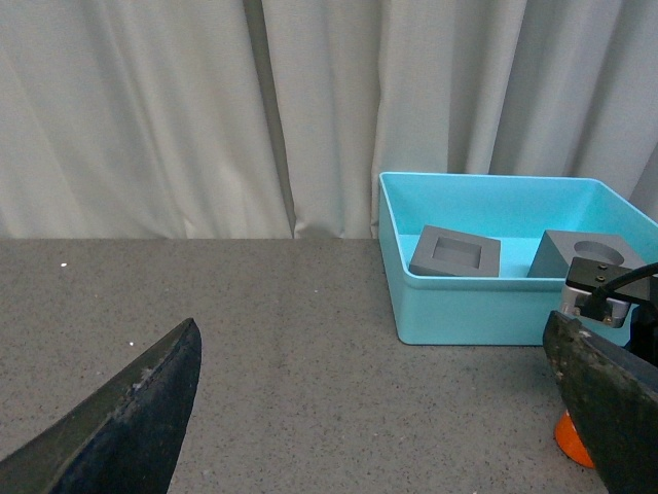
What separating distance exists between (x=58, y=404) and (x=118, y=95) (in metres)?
0.360

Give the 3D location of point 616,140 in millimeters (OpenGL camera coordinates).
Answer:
(412, 161, -582)

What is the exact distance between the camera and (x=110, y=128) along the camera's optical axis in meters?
0.519

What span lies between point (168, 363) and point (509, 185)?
0.605m

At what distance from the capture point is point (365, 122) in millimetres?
551

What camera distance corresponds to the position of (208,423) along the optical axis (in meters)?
0.370

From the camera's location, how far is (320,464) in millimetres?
342

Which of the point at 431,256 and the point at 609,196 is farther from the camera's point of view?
the point at 609,196

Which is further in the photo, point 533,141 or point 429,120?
point 533,141

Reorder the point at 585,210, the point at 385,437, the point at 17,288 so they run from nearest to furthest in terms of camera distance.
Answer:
the point at 385,437 → the point at 17,288 → the point at 585,210

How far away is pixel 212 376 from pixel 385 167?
35.0 centimetres

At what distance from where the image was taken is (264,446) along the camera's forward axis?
1.160 feet

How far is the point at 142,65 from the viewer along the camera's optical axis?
486 mm

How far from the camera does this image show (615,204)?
0.551m

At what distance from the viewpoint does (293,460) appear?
1.128 ft

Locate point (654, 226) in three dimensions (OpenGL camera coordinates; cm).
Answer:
(39.1, 3.2, -48.7)

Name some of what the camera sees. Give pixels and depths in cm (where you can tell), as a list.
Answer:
- cylinder [571, 437]
- box [482, 310]: 41.5 cm

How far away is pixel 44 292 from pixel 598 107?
787 millimetres
